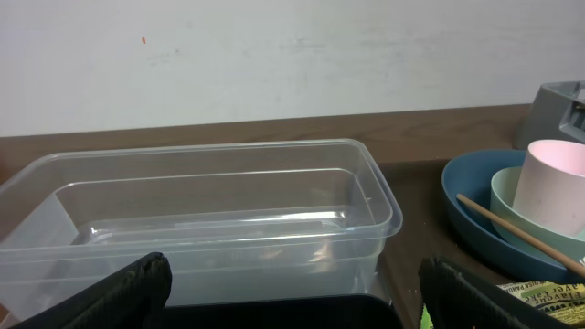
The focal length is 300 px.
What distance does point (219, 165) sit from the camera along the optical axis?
313 mm

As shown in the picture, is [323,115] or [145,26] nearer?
[145,26]

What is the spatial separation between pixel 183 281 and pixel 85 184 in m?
0.173

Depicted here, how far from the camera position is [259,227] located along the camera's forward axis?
337 mm

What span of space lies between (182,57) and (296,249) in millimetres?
459

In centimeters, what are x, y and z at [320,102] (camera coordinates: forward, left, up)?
(60.2, -5.2, 12.6)

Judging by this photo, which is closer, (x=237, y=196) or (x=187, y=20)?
(x=237, y=196)

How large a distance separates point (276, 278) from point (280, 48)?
0.436 metres

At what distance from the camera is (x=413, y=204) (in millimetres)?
369

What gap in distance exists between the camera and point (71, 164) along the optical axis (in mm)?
288

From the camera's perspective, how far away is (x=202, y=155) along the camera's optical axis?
0.304 meters

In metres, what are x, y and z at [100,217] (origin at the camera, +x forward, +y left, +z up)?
(0.327, 0.216, -0.059)

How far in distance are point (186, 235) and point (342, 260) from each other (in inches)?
7.62

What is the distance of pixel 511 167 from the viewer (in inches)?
13.55

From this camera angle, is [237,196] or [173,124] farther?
[173,124]

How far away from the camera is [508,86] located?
0.618m

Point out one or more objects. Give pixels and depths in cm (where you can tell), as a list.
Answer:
- plate (466, 206)
- tub (202, 215): 34.7 cm

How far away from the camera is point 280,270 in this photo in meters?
0.216
